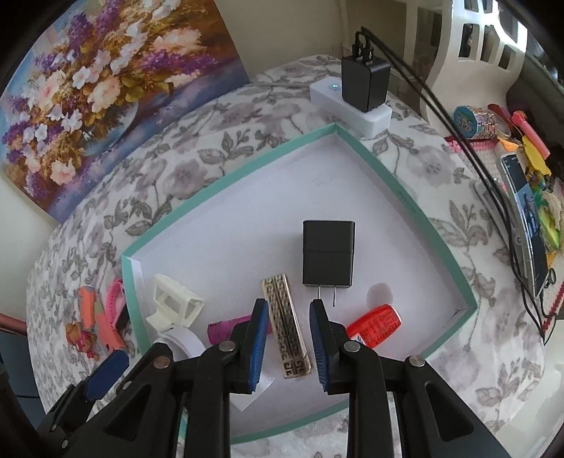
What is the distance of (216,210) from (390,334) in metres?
0.209

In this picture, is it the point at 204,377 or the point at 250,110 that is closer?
the point at 204,377

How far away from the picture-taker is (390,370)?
67 millimetres

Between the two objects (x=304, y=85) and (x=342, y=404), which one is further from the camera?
(x=304, y=85)

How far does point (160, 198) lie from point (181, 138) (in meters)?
0.119

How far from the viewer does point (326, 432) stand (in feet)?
0.462

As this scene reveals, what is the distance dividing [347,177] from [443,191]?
0.115 metres

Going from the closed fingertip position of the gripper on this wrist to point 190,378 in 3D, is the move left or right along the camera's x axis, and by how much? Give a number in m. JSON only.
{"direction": "left", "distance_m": 0.037}

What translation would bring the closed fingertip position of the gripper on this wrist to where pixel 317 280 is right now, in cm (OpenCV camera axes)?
(2.2, -1.3, 3.0)

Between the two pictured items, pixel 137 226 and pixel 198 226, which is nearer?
pixel 198 226

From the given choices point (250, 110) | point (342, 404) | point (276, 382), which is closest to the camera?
point (342, 404)

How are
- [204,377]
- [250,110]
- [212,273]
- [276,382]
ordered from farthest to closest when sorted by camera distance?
[250,110]
[212,273]
[276,382]
[204,377]

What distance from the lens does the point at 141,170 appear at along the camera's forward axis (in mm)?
292

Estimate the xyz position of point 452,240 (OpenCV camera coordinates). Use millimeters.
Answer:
(169, -7, 173)

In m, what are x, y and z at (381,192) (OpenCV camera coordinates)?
(0.097, -0.056, 0.200)

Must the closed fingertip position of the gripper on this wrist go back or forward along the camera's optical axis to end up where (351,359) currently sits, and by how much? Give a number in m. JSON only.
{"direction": "back", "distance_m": 0.058}

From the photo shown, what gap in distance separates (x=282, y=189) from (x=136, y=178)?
0.878 ft

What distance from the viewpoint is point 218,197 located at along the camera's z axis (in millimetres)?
221

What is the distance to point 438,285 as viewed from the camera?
0.161 m

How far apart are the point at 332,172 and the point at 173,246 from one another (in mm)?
196

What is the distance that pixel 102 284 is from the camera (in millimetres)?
240

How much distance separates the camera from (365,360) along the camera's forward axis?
0.224 feet

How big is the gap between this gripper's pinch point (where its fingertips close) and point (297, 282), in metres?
0.060

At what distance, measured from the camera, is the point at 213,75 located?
10.95 inches

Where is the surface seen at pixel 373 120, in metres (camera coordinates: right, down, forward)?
(0.102, -0.149, 0.206)

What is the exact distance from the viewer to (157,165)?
0.939 feet

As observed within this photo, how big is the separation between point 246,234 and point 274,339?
10.3 cm
